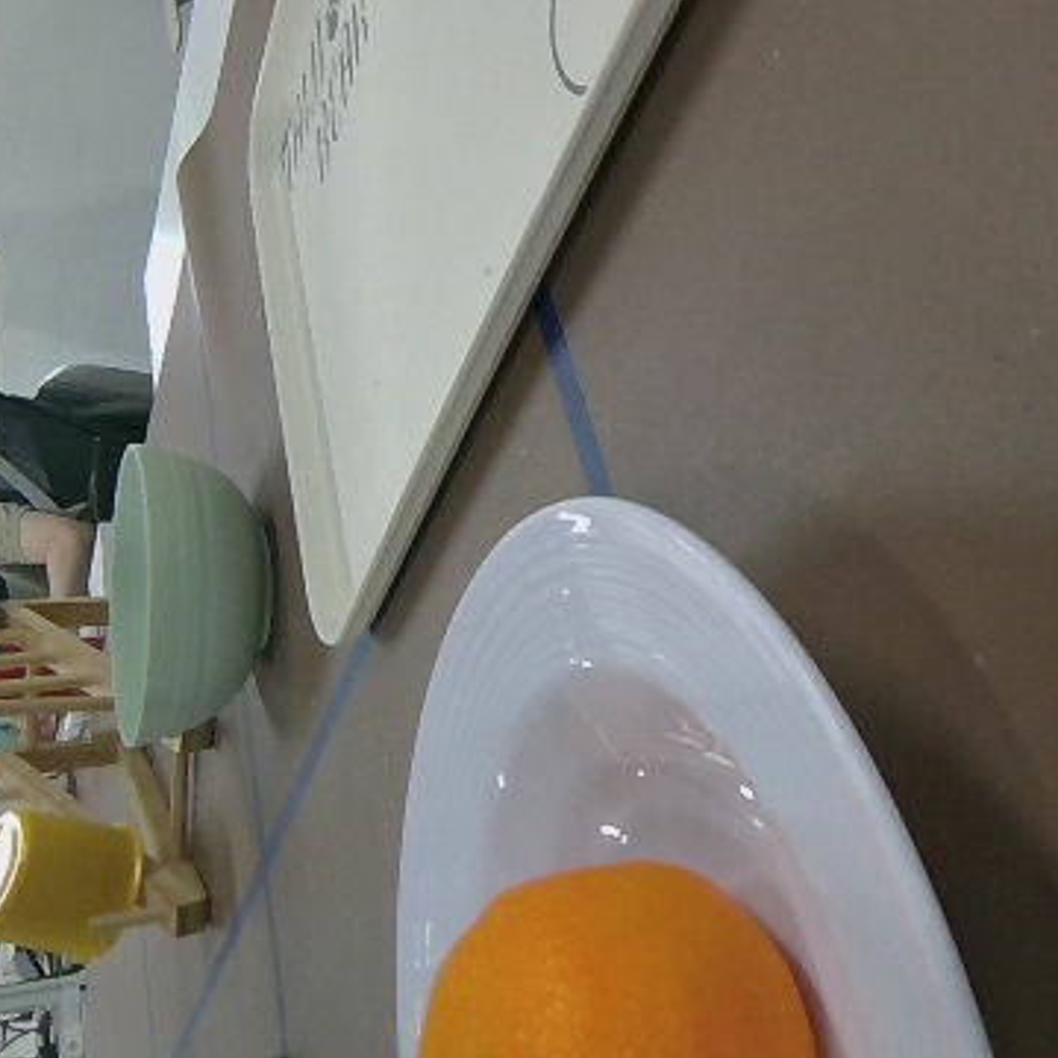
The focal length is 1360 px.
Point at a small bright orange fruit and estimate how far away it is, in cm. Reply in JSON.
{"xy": [618, 980], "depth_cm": 20.7}
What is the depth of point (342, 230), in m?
0.507
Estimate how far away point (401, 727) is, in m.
0.442
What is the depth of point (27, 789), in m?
0.887
